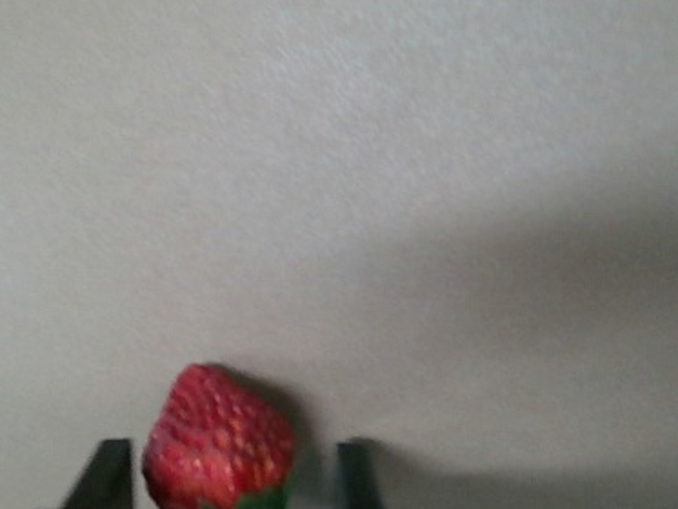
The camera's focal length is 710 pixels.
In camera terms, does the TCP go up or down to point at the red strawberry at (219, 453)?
Up.

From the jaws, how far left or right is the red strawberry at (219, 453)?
0.003 m left.

